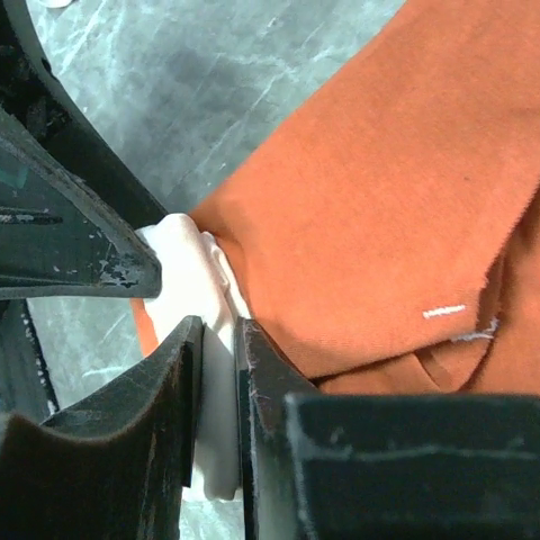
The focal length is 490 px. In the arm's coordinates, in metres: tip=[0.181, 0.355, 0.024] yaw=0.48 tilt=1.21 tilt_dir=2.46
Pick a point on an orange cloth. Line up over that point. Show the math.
Orange cloth: pixel (420, 190)
Going straight down, the gripper lands at: (222, 328)
Gap right in the image ≈ 0.064 m
Gap up in the image ≈ 0.028 m
Image right, in the arm's axes = (cos(yaw), sin(yaw)) = (cos(0.48), sin(0.48)) = (0.887, 0.462)
Image up, in the arm's axes = (-sin(yaw), cos(yaw)) = (-0.462, 0.887)
Move = gap right * image right + gap up * image up = 0.064 * (0.887, 0.462) + 0.028 * (-0.462, 0.887) = (0.044, 0.054) m
Target = tip + move = (0.181, 0.355) + (0.044, 0.054) = (0.225, 0.409) m
Length of the move = sqrt(0.044^2 + 0.054^2) = 0.070 m
Lined up before the move (within 0.02 m)? 0.070 >= 0.02, so no
